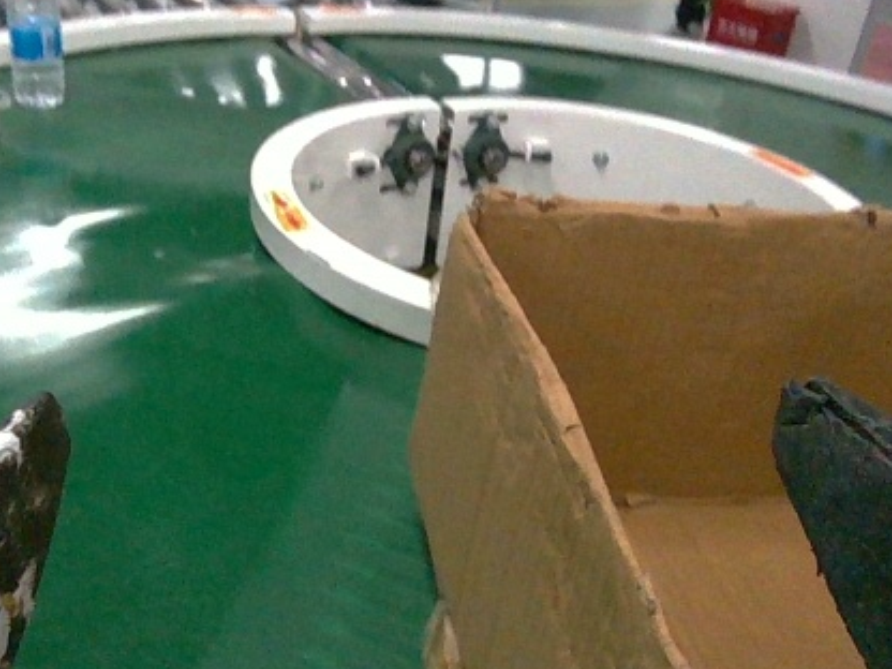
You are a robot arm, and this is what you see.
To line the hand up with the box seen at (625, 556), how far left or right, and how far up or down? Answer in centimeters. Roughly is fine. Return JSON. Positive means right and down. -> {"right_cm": 6, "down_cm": 12}
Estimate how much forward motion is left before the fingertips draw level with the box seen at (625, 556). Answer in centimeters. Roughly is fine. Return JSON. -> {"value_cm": 7}
